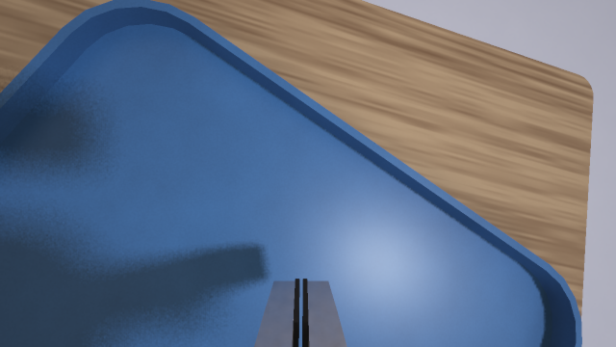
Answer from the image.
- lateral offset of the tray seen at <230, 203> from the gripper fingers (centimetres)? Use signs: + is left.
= 3
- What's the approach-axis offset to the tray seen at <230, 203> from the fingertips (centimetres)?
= 4
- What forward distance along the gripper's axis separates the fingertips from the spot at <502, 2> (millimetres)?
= 97
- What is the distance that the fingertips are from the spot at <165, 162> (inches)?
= 3
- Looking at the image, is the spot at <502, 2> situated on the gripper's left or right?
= right
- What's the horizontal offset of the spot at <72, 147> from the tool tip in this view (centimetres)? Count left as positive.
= 9
